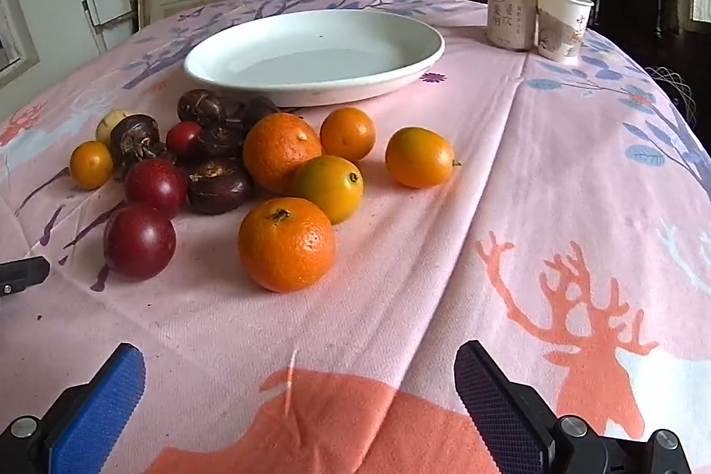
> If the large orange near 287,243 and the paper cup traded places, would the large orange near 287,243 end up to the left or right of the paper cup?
Right.
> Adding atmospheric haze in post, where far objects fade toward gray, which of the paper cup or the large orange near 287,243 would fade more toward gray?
The paper cup.
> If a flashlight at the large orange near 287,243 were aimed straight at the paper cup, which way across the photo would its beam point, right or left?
Right.
